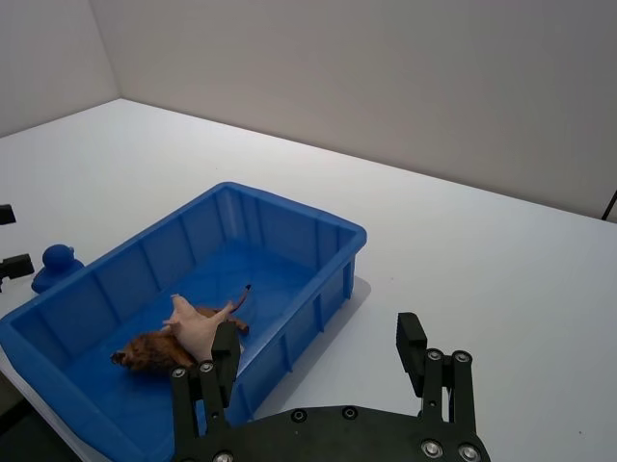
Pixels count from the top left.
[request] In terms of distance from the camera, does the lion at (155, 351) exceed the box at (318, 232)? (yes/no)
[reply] No.
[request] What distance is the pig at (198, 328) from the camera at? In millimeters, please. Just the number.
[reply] 280
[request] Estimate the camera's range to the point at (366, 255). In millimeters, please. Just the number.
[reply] 415
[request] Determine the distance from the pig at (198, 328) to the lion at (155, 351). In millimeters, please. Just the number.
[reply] 41
